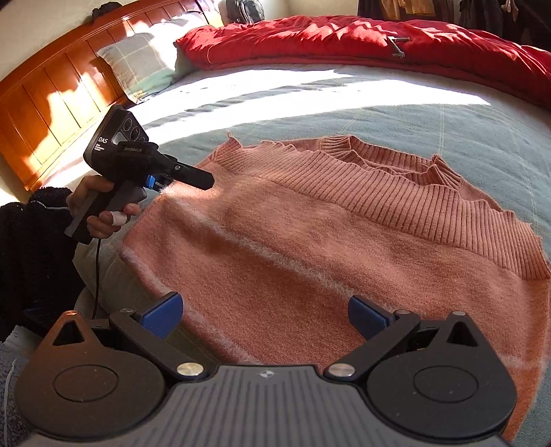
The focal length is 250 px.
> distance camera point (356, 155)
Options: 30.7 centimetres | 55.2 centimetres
30.7 centimetres
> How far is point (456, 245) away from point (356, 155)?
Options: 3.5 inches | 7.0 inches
7.0 inches
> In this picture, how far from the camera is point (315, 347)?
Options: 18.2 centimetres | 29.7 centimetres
18.2 centimetres
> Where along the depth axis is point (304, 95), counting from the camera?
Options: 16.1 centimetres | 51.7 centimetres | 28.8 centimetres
51.7 centimetres
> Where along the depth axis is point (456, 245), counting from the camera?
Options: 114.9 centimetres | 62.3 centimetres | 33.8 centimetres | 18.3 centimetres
18.3 centimetres
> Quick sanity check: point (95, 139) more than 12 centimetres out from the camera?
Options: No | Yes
Yes
